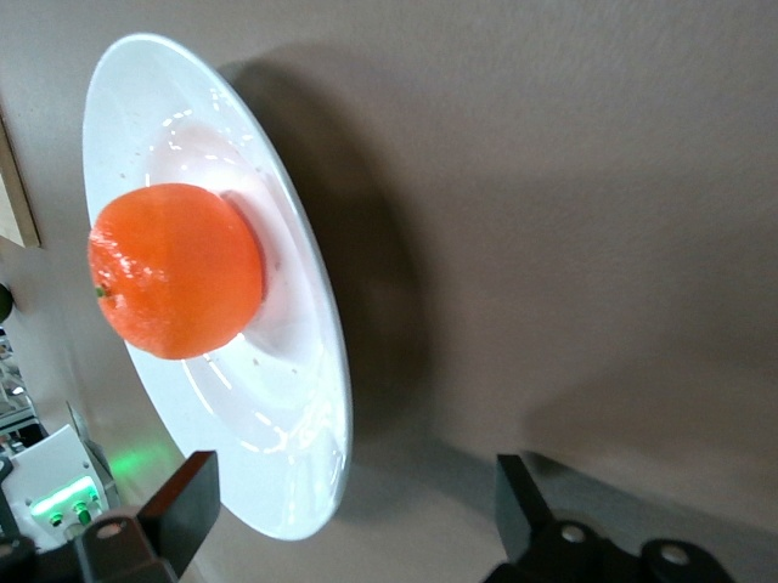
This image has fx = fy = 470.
Does moving the round plain white plate located at (263, 400) to the image centre require increasing its x-coordinate? Answer in JSON.
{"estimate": "yes"}
Suppose the orange located at (174, 254) stays put and the gripper edges left from the camera's view. Does the gap between them shrink? Answer in JSON.
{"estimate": "yes"}
